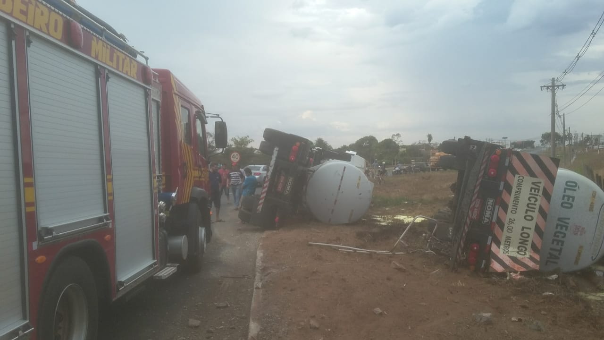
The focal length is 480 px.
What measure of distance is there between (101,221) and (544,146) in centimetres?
6781

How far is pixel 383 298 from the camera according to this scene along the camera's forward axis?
221 inches

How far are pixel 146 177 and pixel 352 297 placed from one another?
8.97 ft

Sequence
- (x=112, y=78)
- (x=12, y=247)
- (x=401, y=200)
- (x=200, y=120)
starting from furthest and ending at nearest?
(x=401, y=200), (x=200, y=120), (x=112, y=78), (x=12, y=247)

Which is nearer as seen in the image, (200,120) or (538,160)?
(538,160)

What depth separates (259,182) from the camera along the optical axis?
601 inches

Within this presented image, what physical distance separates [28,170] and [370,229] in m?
9.22

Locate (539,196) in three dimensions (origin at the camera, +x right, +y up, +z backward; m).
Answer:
(3.21, -0.35, -6.57)

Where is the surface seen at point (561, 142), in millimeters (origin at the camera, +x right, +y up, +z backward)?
(29275, 3111, -54594)

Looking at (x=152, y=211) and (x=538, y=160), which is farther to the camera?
(x=538, y=160)

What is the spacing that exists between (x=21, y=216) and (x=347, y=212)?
9.98 meters

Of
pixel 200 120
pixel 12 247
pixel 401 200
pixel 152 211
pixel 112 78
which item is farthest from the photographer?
pixel 401 200

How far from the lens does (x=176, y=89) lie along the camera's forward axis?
6984 millimetres

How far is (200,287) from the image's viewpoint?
6988mm

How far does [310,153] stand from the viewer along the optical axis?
41.9 ft

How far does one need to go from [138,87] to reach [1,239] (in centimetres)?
273

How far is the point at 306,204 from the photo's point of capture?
499 inches

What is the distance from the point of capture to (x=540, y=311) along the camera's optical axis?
5152 mm

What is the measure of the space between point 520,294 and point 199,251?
4446 millimetres

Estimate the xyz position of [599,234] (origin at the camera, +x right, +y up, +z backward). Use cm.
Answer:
(411, -90, -669)

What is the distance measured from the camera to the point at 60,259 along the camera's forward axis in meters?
3.41

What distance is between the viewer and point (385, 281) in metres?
6.32

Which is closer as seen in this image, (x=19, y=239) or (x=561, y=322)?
(x=19, y=239)
